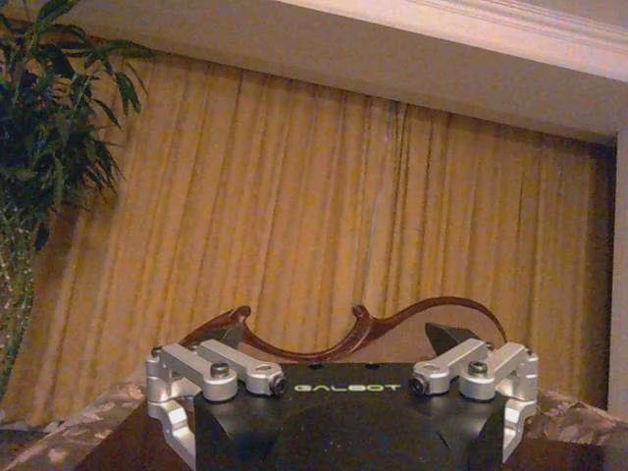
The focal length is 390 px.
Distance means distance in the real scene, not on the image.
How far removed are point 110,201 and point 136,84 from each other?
0.746 m

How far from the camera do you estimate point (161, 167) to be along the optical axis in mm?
2341

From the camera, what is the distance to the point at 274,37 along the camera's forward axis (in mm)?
2021

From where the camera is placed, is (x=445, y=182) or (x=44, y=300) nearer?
(x=44, y=300)

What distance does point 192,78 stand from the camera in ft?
7.966

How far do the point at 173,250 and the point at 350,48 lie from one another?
1516mm

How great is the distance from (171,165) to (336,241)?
1.119m

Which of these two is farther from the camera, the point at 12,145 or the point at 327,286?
the point at 327,286

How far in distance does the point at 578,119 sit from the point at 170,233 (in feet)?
8.495

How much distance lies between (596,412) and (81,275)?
2479 millimetres

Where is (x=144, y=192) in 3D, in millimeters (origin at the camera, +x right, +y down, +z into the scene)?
(-1028, -281, 2311)

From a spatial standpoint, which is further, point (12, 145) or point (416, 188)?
point (416, 188)

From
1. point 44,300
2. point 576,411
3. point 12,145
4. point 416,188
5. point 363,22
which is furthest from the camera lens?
point 416,188

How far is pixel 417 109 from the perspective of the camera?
2652mm

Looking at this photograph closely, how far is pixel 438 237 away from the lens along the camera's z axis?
2568 mm

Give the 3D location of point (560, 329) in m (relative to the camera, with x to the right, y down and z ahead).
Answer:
(1.680, 0.616, 2.624)

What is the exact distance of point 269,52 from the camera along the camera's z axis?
2.175 m

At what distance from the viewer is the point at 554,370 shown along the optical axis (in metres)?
2.590

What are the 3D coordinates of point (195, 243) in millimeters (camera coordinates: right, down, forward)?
(-725, 26, 2329)

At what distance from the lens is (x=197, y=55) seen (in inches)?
92.30

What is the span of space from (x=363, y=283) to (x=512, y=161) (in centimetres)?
139.8

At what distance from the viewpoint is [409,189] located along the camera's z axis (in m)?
2.571

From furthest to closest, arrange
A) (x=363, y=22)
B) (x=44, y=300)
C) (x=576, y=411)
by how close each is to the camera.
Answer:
1. (x=44, y=300)
2. (x=363, y=22)
3. (x=576, y=411)
